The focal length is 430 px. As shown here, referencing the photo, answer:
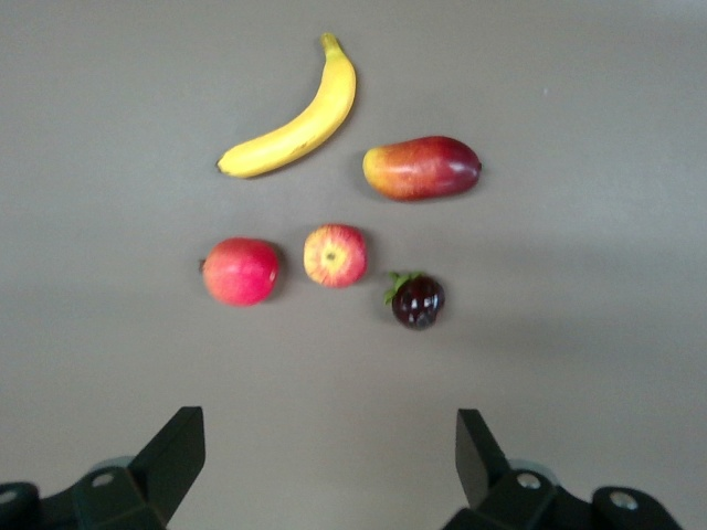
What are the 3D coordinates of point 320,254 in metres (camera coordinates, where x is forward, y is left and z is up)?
(0.439, 0.037, 0.016)

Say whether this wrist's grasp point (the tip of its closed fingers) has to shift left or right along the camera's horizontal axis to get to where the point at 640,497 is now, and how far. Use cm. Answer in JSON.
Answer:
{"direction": "right", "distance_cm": 7.4}

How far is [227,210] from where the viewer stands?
19.92 inches

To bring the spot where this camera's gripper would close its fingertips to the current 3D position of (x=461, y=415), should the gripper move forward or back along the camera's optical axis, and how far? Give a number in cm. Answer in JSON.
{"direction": "back", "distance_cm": 2.3}

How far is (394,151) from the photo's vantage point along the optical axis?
438 millimetres

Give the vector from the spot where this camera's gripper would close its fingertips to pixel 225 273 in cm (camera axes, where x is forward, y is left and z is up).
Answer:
(28.0, 12.6, 5.9)

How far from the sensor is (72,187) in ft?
1.689

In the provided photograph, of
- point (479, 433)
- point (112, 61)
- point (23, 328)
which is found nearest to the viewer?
point (479, 433)

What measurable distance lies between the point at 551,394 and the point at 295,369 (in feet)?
1.014

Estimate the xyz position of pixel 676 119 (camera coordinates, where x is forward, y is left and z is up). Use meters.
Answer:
(0.456, -0.343, 0.161)

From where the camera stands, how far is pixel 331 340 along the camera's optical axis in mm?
518

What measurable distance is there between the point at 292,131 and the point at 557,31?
0.994 ft

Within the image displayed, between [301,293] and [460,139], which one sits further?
[301,293]

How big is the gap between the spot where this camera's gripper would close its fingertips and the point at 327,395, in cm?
37.7

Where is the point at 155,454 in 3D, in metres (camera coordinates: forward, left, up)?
(0.117, 0.056, -0.051)

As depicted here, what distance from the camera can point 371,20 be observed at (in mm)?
466

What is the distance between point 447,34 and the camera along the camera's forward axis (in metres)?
0.462

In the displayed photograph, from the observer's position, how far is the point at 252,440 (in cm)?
54.4

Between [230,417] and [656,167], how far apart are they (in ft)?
1.899

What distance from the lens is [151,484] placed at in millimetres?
114

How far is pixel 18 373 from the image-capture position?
553mm

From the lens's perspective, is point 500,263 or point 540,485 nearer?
point 540,485

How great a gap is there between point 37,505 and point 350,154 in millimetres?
435

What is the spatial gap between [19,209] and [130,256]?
5.94 inches

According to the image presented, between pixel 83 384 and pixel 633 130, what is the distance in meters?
0.726

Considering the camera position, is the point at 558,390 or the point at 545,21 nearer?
the point at 545,21

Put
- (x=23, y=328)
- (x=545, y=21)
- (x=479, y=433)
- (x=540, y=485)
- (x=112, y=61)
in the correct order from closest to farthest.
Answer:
(x=540, y=485), (x=479, y=433), (x=545, y=21), (x=112, y=61), (x=23, y=328)
